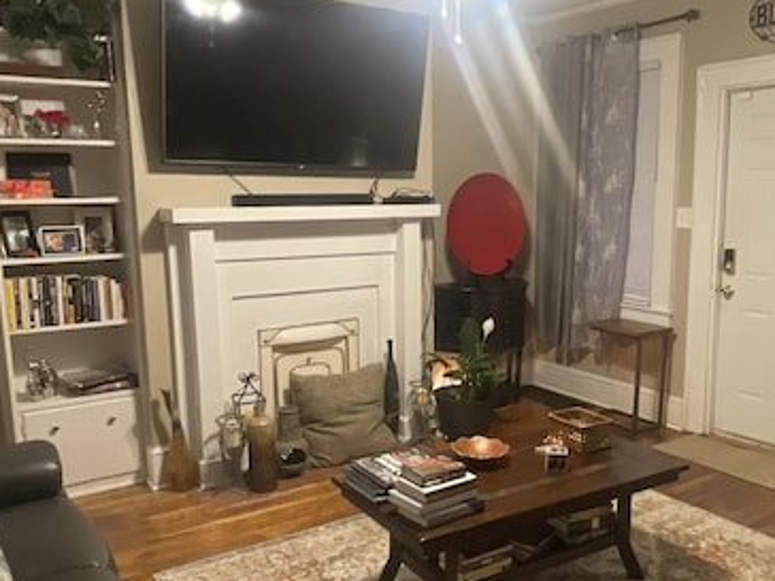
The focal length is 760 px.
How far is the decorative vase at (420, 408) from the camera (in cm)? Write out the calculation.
Endpoints: (420, 380), (423, 443)
True span: about 34.6 cm
Span in pixels = sqrt((423 - 420)^2 + (443 - 380)^2) = 63 px
Depth = focal length * true span / span in pixels = 760 * 34.6 / 63 = 417.4 cm
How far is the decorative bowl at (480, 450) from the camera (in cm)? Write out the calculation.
Endpoints: (449, 447), (510, 456)
True span: about 21.3 cm
Span in pixels = sqrt((510 - 449)^2 + (456 - 447)^2) = 62 px
Depth = focal length * true span / span in pixels = 760 * 21.3 / 62 = 261.1 cm
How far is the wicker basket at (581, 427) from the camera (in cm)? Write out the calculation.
Endpoints: (548, 421), (613, 440)
True span: about 24.6 cm
Span in pixels = sqrt((613 - 548)^2 + (440 - 421)^2) = 68 px
Depth = focal length * true span / span in pixels = 760 * 24.6 / 68 = 274.9 cm
